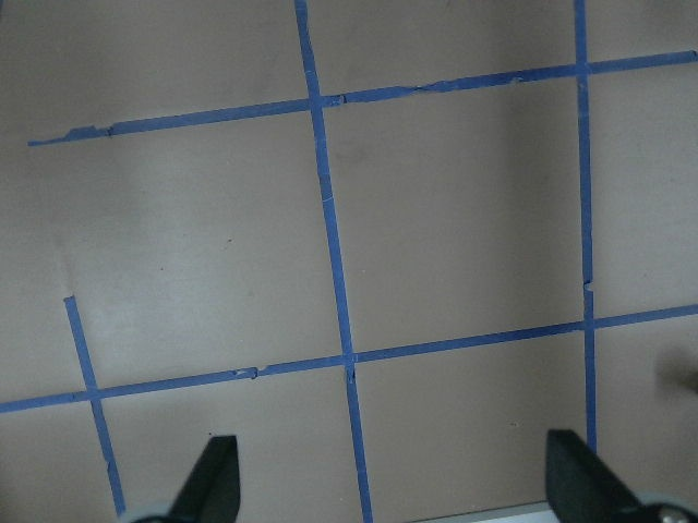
Input: what is distance of the point at x=452, y=422 to the camera
I need it in mm. No need to be exact. Number only.
Output: 515
Input: Between the point at x=320, y=160 and the point at x=235, y=260, how far is it (mm)? No need to be exact. Number only.
Output: 120
Input: Please report the distance between the lens and the point at x=144, y=280. I need it in mm. No need to be exact. Number only.
Output: 466
Input: The point at x=386, y=434 is how far from the camera (mm)? No need to be exact. Number only.
Output: 514
Input: what depth is the point at x=63, y=413 at
I need it in mm. No need to be exact. Number only.
Output: 487
Input: What's the as-the-crow-flies distance from the point at x=452, y=422 to the point at x=144, y=280 (mm)? No need to be exact. Number only.
Output: 331
Input: depth from camera for the point at x=320, y=160
I need it in mm. No need to be exact. Number only.
Output: 452
